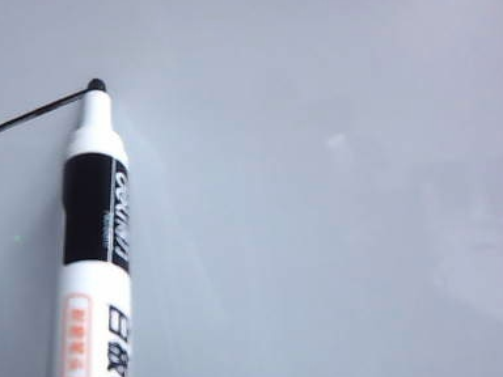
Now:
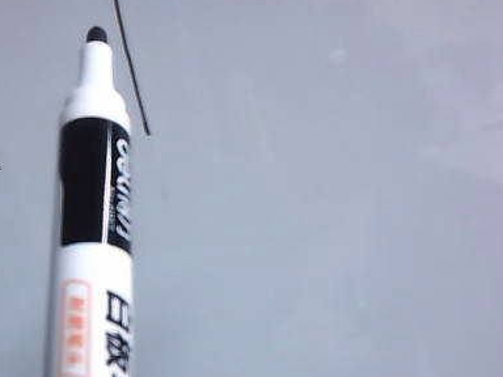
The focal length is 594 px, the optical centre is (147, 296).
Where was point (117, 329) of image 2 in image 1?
moved
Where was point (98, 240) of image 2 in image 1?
moved
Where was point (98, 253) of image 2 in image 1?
moved
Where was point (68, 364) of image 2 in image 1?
moved
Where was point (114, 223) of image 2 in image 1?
moved
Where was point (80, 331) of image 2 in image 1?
moved
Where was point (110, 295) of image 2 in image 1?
moved
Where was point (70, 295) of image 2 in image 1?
moved
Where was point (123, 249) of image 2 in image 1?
moved
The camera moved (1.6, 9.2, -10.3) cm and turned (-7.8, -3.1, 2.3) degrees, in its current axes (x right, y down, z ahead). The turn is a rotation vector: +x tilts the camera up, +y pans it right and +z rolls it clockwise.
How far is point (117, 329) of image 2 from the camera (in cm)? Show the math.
In image 1: it moved, so can't triangulate
Depth: about 9.0 cm
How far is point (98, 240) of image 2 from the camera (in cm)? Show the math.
In image 1: it moved, so can't triangulate
Depth: about 9.4 cm
